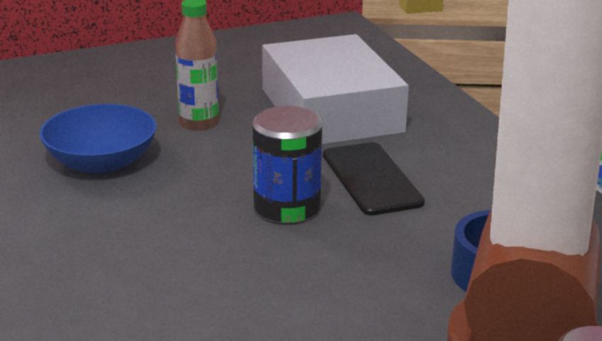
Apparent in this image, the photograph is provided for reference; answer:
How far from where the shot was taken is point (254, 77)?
1424 millimetres

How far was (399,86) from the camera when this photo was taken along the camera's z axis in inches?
48.90

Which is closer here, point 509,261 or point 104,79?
point 509,261

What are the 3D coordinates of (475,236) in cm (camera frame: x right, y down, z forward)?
(17.8, 6.7, 101.9)

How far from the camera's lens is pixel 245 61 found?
147.6 cm

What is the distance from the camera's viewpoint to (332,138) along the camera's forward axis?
49.08 inches

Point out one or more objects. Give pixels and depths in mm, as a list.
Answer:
- bowl (98,136): 1237 mm
- box (337,86): 1239 mm

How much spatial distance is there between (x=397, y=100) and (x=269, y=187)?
26.6 centimetres

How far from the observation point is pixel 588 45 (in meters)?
0.706

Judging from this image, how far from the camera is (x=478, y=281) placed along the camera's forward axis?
797 mm

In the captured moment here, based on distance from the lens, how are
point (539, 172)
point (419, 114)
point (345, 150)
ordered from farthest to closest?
point (419, 114) → point (345, 150) → point (539, 172)

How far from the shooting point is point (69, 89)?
54.40 inches

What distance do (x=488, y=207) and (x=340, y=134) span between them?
0.734 ft

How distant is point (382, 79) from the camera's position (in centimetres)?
125.8

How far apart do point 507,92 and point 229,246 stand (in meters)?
0.395

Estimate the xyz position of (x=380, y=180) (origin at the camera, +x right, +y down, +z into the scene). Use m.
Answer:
(0.091, 0.011, 1.153)

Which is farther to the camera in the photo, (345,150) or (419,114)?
(419,114)

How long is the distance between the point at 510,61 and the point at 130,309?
43.3cm
